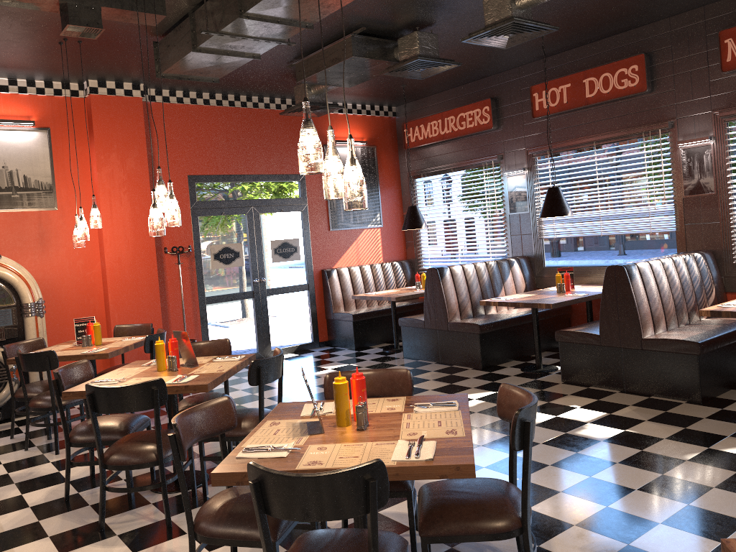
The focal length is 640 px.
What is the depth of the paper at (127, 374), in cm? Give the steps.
Edges: (94, 380), (154, 367)
True size ≈ 43.0 cm
Size in the image = √((154 − 94)² + (380 − 367)²) = 61 px
Distance = focal length × true size / size in the image = 640 × 43.0 / 61 = 451.1 cm
